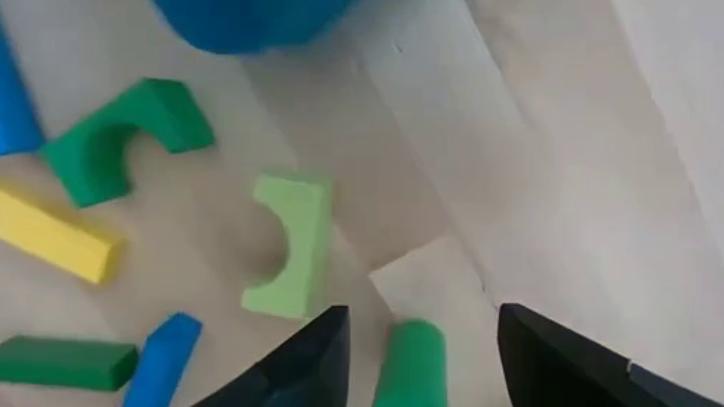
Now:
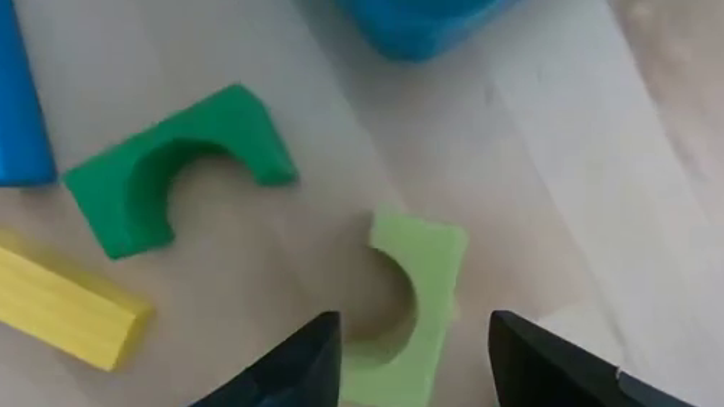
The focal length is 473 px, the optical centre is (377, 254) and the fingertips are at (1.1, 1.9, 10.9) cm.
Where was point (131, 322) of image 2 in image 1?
[106, 250]
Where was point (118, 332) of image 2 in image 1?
[97, 259]
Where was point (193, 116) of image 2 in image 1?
[120, 105]
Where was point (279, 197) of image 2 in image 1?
[203, 156]
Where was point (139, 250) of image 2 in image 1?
[102, 200]
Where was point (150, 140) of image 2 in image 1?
[93, 124]
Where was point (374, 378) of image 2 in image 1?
[261, 293]
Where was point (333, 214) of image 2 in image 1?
[244, 169]
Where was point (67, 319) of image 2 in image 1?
[64, 248]
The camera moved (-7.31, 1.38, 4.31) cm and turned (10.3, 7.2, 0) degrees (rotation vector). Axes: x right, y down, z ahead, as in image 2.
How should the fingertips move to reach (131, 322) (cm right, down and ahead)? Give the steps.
In image 1: (106, 250)
Lens distortion: small
Without the rotation = (106, 250) rotated by (-10.3, -7.2, 0) degrees = (15, 339)
Disparity in x = 15 - 131 = -116 px
Pixels from centre = 15 - 377 = -362 px
Depth = (focal length * move right - pixels from centre * move ahead) / disparity = (473 * (-7.31) - (-362) * 4.31) / (-116) = (-3457.63 - (-1560.22)) / (-116) = -1897.41 / (-116) = 16.4 cm
Right of the camera = (x - centre x) * depth / focal length = (131 - 377) * 16.4 / 473 = -8.5 cm
Down from the camera = (y - centre y) * depth / focal length = (322 - 254) * 16.4 / 473 = 2.4 cm
From the fingertips = (right, down, depth) - fingertips = (-8.5, 2.4, 16.4) - (1.1, 1.9, 10.9) = (-9.6, 0.5, 5.5) cm
Is that point where the fingertips would close? no
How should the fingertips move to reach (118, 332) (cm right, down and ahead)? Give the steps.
In image 1: (97, 259)
Lens distortion: small
Without the rotation = (97, 259) rotated by (-10.3, -7.2, 0) degrees = (3, 350)
Disparity in x = 3 - 118 = -115 px
Pixels from centre = 3 - 377 = -374 px
Depth = (focal length * move right - pixels from centre * move ahead) / disparity = (473 * (-7.31) - (-374) * 4.31) / (-115) = (-3457.63 - (-1611.94)) / (-115) = -1845.69 / (-115) = 16.0 cm
Right of the camera = (x - centre x) * depth / focal length = (118 - 377) * 16.0 / 473 = -8.8 cm
Down from the camera = (y - centre y) * depth / focal length = (332 - 254) * 16.0 / 473 = 2.6 cm
From the fingertips = (right, down, depth) - fingertips = (-8.8, 2.6, 16.0) - (1.1, 1.9, 10.9) = (-9.9, 0.7, 5.1) cm
Is that point where the fingertips would close? no
